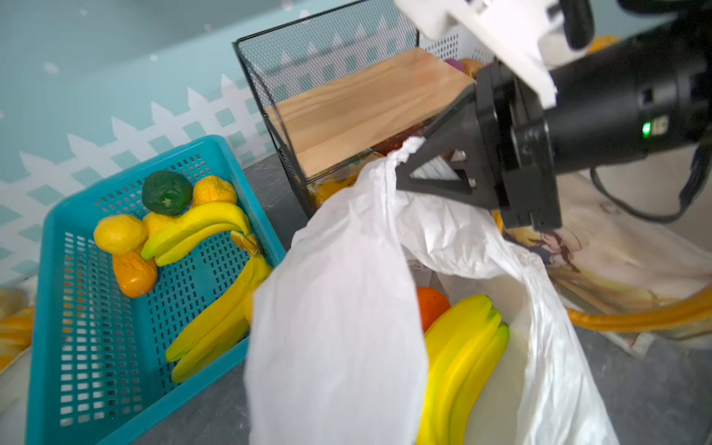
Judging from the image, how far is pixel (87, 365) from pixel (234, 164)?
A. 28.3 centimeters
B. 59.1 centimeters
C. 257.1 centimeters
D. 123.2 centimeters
A. 28.3 centimeters
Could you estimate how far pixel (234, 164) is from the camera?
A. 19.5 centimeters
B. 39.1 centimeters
B. 39.1 centimeters
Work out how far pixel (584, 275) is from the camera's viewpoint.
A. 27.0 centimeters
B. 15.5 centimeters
A. 27.0 centimeters
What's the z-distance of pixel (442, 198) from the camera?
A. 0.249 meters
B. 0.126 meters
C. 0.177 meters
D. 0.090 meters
C. 0.177 meters
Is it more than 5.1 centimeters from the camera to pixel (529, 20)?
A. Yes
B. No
A. Yes
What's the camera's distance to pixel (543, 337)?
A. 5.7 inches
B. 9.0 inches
A. 5.7 inches
